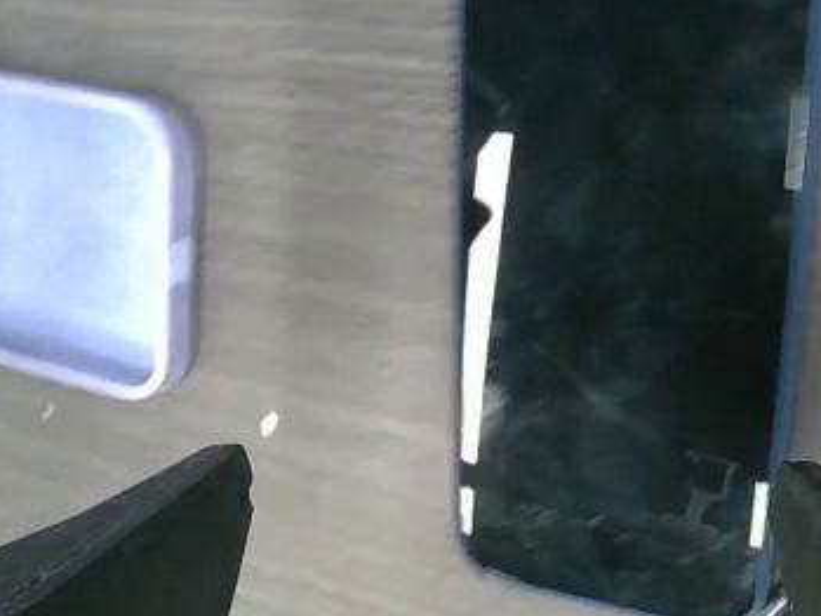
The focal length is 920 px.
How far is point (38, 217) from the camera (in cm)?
24.8
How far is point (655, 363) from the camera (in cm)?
18.3
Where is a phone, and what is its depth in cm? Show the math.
Position in the image: (648, 8)
Edge pixels: (465, 236), (811, 246)
Apparent size = √((811 - 465)² + (246 - 236)²) = 346 px
True size ≈ 6.9 cm
Depth = focal length · true size / apparent size = 920 · 6.9 / 346 = 18.3 cm
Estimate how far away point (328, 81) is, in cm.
20.7
